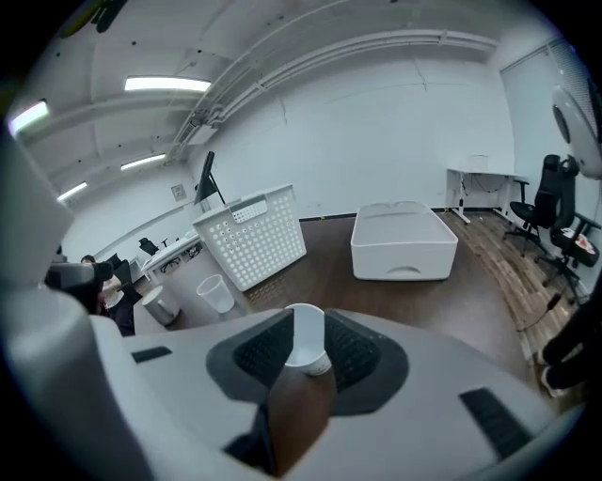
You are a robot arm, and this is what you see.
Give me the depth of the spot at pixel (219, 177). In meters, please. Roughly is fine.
3.69

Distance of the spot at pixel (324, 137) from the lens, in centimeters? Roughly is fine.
219

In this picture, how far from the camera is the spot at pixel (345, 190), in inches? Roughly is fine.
99

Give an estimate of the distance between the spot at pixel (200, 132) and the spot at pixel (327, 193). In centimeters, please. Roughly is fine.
348

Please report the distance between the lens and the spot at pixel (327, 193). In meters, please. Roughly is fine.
2.70

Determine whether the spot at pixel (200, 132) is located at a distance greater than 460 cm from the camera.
no

